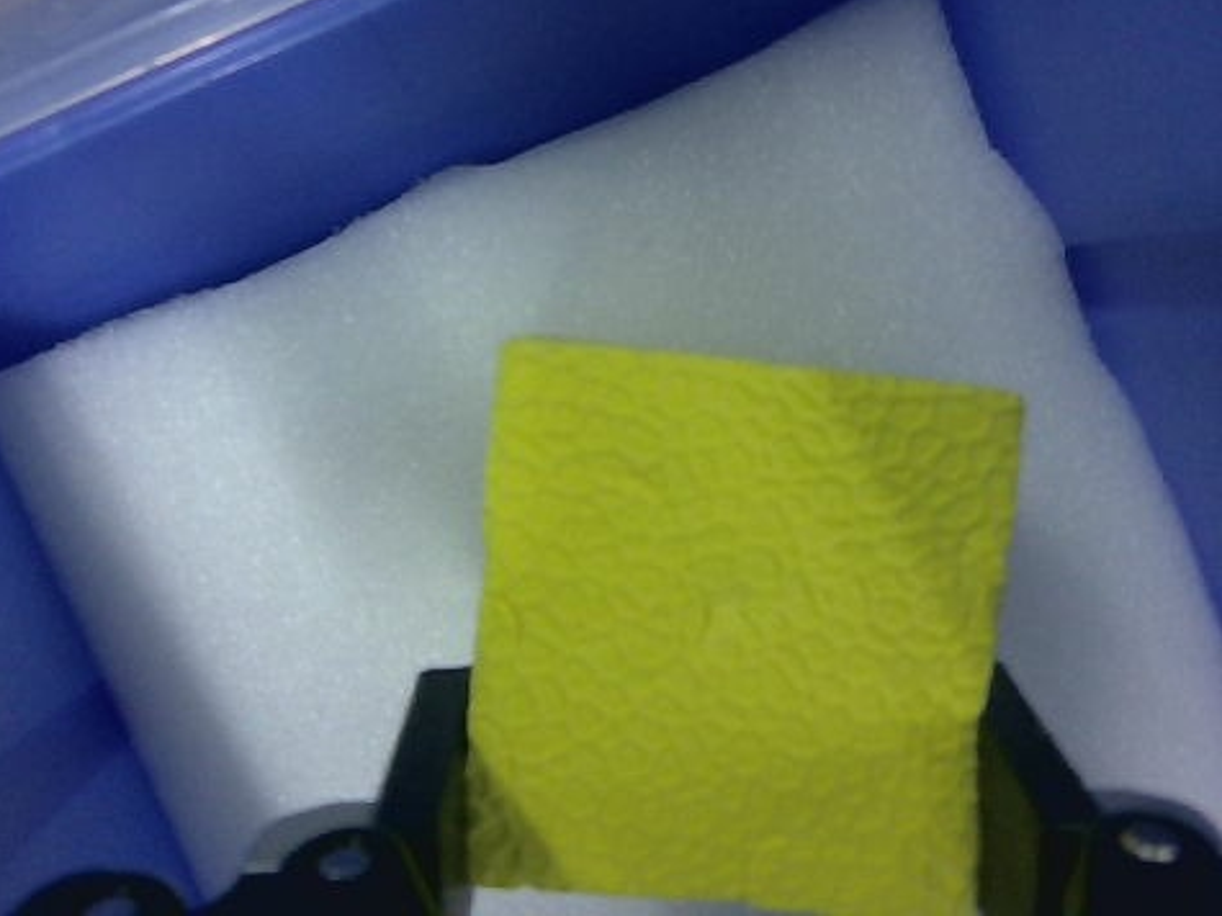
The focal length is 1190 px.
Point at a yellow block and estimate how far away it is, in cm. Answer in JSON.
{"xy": [734, 647], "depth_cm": 13.4}
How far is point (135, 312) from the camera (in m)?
0.21
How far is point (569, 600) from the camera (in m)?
0.13
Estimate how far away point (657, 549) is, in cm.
13.4
